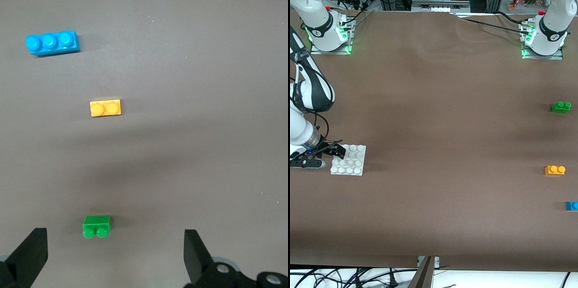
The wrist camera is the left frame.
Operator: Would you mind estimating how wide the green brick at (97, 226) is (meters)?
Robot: 0.064 metres or so.
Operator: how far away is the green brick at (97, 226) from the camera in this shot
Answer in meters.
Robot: Maybe 0.551 metres.
